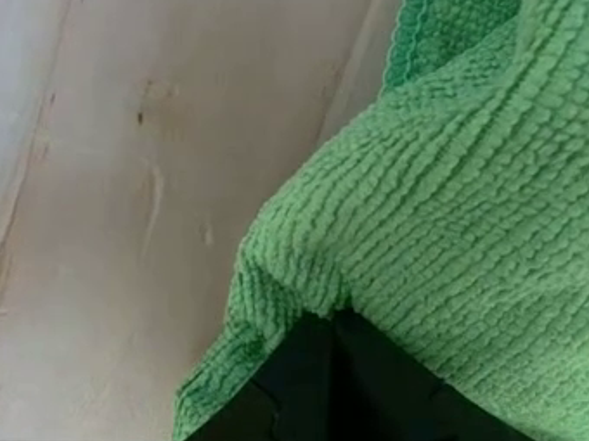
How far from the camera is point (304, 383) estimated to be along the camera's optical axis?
7.3 cm

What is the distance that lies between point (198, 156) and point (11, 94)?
0.033m

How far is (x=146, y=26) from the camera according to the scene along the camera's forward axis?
0.095 metres

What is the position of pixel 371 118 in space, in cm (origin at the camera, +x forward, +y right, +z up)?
(9.7, 1.3, 1.7)

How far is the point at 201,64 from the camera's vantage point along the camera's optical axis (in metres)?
0.098

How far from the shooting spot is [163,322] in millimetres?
108

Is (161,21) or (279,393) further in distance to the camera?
(161,21)

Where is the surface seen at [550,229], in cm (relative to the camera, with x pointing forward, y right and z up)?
(9.3, 4.1, -0.1)

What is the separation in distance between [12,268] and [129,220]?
2.3 centimetres

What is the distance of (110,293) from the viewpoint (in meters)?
0.105

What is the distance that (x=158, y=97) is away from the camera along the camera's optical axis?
9.8cm

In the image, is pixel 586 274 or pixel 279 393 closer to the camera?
pixel 279 393

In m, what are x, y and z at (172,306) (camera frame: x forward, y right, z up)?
(0.108, -0.024, -0.017)

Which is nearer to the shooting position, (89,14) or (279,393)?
(279,393)

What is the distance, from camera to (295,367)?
77 millimetres

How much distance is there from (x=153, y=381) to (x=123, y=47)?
64 millimetres

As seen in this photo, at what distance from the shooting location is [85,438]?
112 millimetres

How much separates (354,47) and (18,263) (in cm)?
7.3

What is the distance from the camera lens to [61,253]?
10.1 centimetres
